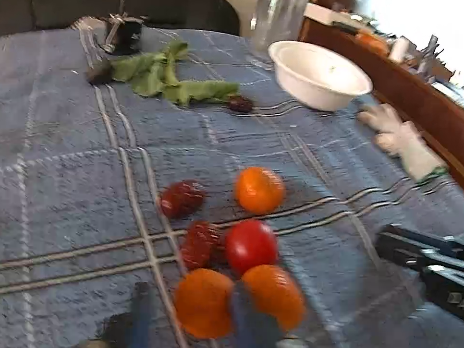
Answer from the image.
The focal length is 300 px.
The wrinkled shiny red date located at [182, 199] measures 21 millimetres across.
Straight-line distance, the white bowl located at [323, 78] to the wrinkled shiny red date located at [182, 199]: 361 millimetres.
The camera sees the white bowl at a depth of 391 millimetres.
